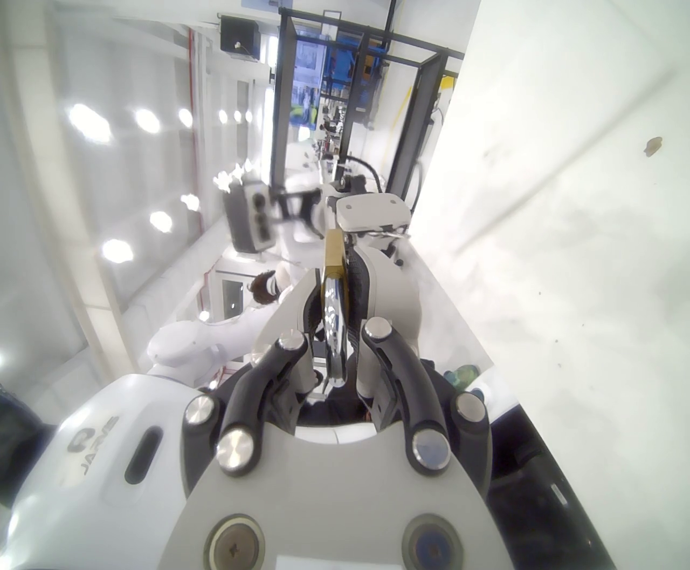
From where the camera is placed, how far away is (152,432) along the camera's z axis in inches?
13.11

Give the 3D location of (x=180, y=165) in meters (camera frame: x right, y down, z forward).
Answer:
(-2.794, -2.005, 4.549)

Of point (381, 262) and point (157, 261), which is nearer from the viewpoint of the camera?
point (381, 262)

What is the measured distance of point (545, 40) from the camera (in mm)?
264

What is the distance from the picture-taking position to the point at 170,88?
12.895 ft

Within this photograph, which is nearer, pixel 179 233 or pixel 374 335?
pixel 374 335

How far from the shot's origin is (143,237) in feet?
13.72

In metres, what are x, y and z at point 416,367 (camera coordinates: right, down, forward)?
(0.024, 0.027, 0.078)

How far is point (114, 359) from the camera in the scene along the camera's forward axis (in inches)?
157.35

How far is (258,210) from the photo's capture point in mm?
241

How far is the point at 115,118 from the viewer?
10.803 ft

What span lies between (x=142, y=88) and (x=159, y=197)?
1599 millimetres

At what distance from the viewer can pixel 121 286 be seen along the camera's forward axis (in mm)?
3992

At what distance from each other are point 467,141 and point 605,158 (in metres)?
0.25

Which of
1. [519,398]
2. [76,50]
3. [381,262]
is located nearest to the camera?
[381,262]

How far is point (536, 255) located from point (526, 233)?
0.03 m

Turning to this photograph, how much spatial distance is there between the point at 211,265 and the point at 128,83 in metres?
3.20

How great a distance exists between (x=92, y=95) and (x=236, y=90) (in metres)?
2.71

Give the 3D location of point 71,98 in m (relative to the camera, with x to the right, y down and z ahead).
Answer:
(-3.085, -2.097, 2.718)

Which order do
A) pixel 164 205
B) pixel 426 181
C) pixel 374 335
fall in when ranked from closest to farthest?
pixel 374 335
pixel 426 181
pixel 164 205

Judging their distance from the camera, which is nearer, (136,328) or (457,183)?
(457,183)

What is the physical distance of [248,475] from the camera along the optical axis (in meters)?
0.06

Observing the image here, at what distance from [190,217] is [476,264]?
18.953 feet
